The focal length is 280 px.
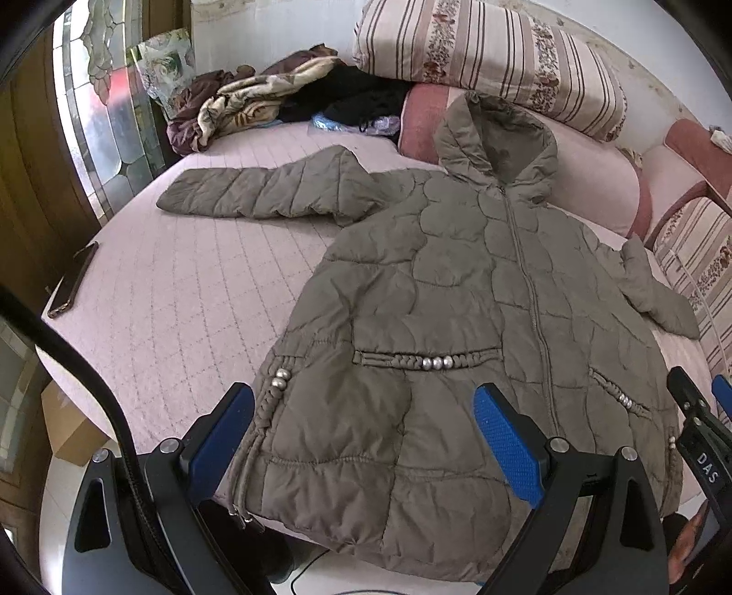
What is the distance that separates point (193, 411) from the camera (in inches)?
8.52

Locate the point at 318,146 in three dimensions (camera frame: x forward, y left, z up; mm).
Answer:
(570, 107, 369)

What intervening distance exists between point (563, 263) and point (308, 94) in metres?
0.781

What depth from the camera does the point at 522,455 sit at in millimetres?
65

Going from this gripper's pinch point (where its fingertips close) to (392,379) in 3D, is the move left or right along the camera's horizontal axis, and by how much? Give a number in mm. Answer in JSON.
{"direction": "right", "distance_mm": 22}

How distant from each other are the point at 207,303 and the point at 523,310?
0.364m

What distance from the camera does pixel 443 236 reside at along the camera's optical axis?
348 mm

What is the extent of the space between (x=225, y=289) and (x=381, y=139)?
57.0 centimetres

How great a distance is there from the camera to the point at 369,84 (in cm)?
61.3

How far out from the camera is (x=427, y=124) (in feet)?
1.871

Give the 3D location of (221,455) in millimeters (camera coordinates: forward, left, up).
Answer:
(74, 47, -49)

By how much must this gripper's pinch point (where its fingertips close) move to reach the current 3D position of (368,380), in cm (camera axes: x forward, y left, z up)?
(8.4, -0.3, -2.3)

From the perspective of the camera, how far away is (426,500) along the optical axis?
0.521 ft

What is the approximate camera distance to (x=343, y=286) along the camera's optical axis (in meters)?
0.266

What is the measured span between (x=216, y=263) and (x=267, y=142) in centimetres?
43.3

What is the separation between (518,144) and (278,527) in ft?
2.494

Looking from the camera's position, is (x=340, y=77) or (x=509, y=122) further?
(x=340, y=77)

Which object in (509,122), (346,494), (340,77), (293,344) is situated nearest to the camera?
(346,494)

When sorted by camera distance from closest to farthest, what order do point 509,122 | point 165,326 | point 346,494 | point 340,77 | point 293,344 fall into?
1. point 346,494
2. point 293,344
3. point 165,326
4. point 509,122
5. point 340,77

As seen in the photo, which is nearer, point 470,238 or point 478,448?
point 478,448

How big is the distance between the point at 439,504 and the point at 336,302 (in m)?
0.189

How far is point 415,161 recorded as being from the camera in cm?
60.9

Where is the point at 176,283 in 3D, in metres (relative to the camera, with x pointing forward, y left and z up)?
(0.304, 0.243, 0.030)

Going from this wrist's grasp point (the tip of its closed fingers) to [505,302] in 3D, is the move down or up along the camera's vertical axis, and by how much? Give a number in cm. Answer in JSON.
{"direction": "up", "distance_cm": 3.9}

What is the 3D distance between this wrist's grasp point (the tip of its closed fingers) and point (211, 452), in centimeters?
7.9

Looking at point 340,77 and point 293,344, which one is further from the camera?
point 340,77

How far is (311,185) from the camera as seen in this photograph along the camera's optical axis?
370 millimetres
